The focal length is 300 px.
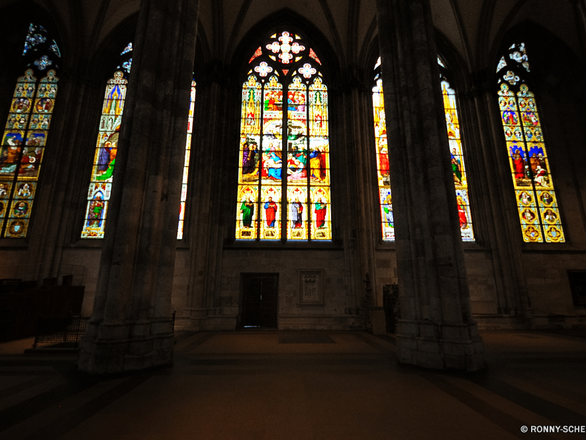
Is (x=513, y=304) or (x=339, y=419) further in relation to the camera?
(x=513, y=304)

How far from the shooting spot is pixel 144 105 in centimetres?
556

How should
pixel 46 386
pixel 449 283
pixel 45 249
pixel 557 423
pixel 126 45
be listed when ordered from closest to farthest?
1. pixel 557 423
2. pixel 46 386
3. pixel 449 283
4. pixel 45 249
5. pixel 126 45

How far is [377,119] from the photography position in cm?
1349

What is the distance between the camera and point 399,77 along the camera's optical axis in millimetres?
6451

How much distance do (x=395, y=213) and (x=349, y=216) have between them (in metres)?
5.76

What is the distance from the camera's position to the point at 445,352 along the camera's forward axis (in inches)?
196

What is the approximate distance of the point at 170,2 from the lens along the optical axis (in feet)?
20.6

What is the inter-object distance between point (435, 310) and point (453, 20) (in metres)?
14.0

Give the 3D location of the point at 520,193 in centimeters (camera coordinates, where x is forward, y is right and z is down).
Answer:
(1288, 974, -114)

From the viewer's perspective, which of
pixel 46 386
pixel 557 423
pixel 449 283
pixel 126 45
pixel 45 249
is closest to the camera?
pixel 557 423

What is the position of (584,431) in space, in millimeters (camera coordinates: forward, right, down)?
(2736, 2654, 1929)

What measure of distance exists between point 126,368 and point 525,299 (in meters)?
12.9

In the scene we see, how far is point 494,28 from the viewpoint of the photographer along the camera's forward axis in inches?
531

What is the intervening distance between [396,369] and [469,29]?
595 inches

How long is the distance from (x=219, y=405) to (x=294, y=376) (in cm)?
152

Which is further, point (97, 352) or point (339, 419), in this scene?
point (97, 352)

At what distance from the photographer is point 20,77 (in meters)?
12.9

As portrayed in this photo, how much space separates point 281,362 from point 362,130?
993 cm

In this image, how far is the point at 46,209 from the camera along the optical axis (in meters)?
11.1

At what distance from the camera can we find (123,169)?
211 inches

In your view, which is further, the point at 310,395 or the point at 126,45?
the point at 126,45

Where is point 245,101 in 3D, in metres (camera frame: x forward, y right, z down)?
(13.40, -2.10, -5.28)
